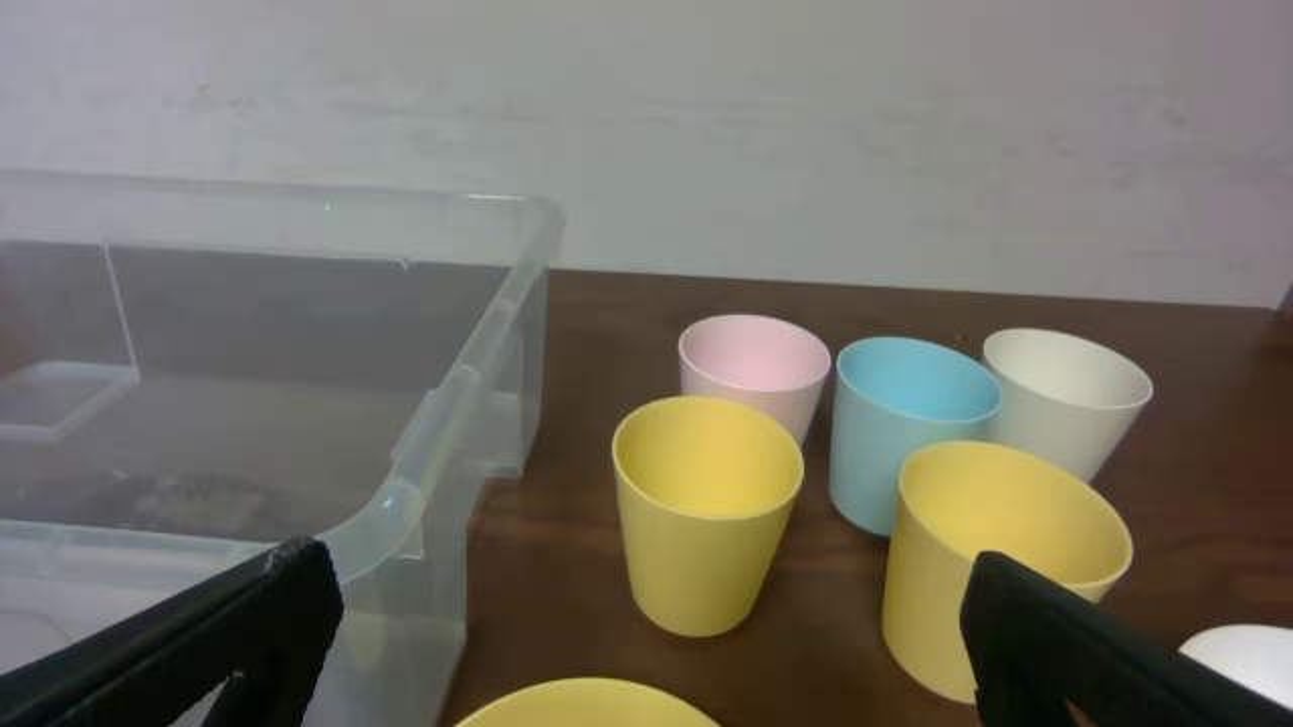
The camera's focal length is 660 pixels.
Prompt: how wide would u say the yellow cup at pixel column 708, row 455 is
(Unit: mm) Just the number.
Response: 65

Prompt: What is the true length of the yellow cup at pixel column 708, row 455, not its size in pixels? (Unit: mm) Just the number.
Response: 98

